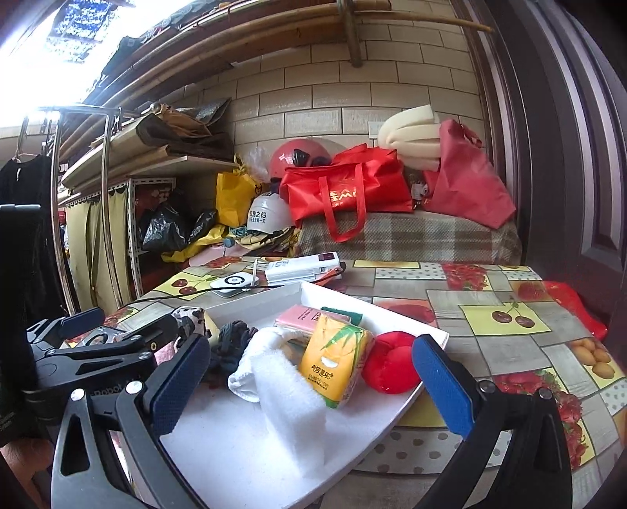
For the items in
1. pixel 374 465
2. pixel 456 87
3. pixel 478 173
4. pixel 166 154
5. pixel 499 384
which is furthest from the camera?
pixel 456 87

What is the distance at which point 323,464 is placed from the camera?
5.02 inches

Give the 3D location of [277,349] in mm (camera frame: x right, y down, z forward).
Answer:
(-29, 73, 199)

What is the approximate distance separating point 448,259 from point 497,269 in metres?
0.188

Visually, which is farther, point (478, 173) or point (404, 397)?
point (478, 173)

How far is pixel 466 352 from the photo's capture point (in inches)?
9.65

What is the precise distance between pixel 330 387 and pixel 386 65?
1.246m

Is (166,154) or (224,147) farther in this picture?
(224,147)

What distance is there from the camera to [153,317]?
0.333 meters

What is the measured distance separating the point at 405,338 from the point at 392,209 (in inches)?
22.08

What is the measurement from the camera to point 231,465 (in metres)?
0.126

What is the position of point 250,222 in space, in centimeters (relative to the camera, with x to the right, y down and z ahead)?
(-23.4, -16.8, 90.4)

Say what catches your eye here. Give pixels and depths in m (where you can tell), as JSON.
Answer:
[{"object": "white sponge", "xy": [294, 410]}, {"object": "red plush", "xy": [387, 368], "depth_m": 0.185}, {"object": "tissue pack", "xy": [333, 360], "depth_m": 0.188}]

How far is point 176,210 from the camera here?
94.0 cm

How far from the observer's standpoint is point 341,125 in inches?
36.99

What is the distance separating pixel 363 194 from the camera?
0.645m

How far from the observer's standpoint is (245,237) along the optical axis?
0.878 metres

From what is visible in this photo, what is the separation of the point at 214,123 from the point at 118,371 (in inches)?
49.32
